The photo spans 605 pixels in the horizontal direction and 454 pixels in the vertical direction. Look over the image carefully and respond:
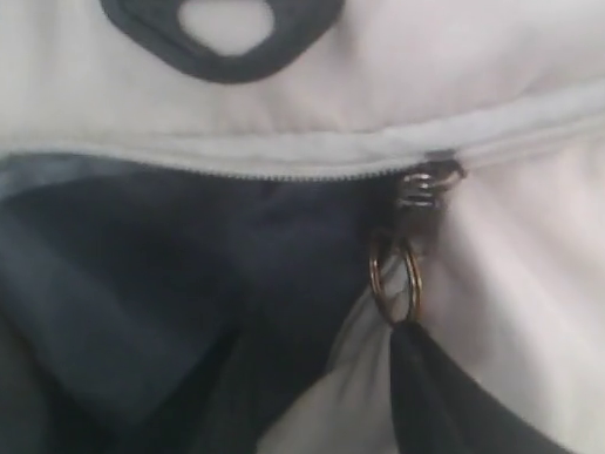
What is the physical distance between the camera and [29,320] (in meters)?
0.157

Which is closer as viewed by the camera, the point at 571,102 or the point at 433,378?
the point at 433,378

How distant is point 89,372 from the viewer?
0.159 m

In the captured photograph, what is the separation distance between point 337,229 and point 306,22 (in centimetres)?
5.1

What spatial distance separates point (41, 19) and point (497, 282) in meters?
0.114

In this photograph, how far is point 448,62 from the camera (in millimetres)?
121

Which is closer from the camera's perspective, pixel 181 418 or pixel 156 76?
pixel 181 418

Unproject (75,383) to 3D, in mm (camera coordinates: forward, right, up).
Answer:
(160, -62, -42)

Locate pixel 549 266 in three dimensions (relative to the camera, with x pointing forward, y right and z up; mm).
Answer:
(125, 53, -9)

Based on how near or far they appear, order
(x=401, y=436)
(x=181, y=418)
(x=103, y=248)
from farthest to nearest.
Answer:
(x=103, y=248) > (x=401, y=436) > (x=181, y=418)

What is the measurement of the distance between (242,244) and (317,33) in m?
0.057

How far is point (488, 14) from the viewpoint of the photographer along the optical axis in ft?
0.392

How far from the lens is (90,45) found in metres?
0.129

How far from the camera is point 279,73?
12.7 cm

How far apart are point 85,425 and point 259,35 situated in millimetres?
119

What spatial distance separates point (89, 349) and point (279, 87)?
0.288ft

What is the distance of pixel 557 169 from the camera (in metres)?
0.125

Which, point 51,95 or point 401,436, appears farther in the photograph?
point 51,95

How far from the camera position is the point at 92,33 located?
5.06 inches

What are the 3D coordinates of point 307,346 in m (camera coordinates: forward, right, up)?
(0.152, 0.001, -0.031)

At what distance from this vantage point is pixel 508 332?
120 mm

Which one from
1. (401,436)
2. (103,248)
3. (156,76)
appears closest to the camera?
(401,436)

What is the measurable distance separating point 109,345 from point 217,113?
0.072 meters
